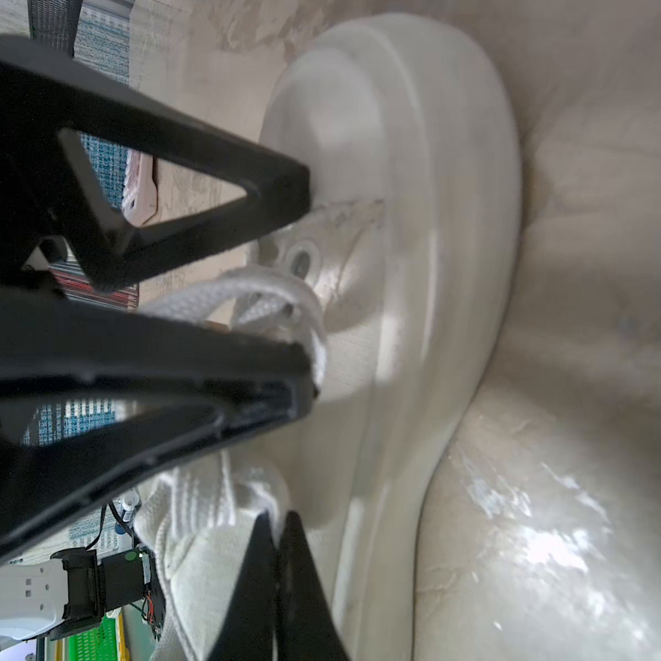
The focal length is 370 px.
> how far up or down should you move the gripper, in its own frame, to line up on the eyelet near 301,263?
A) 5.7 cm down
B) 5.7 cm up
B
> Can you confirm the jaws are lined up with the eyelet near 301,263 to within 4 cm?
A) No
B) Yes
A
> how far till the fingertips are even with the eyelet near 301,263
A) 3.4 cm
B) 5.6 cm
A
